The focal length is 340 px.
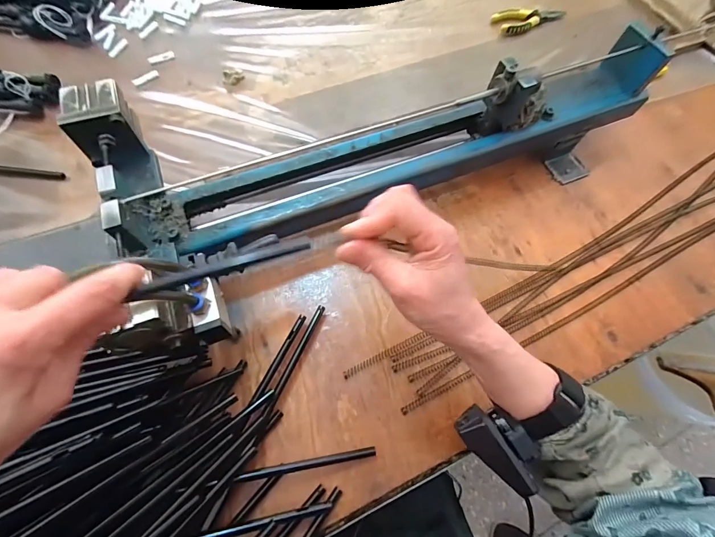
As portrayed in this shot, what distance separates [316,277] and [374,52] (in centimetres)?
45.4

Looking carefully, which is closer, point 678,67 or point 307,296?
point 307,296

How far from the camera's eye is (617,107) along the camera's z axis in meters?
0.478

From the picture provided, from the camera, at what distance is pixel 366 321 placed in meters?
0.415

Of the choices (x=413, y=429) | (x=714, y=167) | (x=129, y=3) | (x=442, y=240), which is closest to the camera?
(x=442, y=240)

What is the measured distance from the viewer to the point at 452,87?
0.618 m

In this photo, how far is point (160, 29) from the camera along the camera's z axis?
23.70 inches

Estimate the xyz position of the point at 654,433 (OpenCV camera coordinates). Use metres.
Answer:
(0.895, 0.497, 1.017)

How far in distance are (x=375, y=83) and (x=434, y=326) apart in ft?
1.675

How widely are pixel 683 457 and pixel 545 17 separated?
1.272 metres

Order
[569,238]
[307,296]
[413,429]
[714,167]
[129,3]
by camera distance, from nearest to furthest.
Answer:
[413,429] → [307,296] → [569,238] → [714,167] → [129,3]

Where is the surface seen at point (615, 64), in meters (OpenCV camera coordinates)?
(0.357, -0.281, 0.466)

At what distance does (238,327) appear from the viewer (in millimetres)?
401

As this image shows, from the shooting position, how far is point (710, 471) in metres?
1.028

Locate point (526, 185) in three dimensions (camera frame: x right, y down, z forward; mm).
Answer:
(257, -125, 512)

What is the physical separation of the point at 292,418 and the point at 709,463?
54.82 inches

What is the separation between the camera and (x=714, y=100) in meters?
0.607

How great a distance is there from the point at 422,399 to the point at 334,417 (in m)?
0.100

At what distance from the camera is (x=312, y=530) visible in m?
0.321

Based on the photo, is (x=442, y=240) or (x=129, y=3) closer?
(x=442, y=240)

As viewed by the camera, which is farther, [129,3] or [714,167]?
[129,3]

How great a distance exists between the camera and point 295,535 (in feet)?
1.060

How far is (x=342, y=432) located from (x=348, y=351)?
0.086 metres
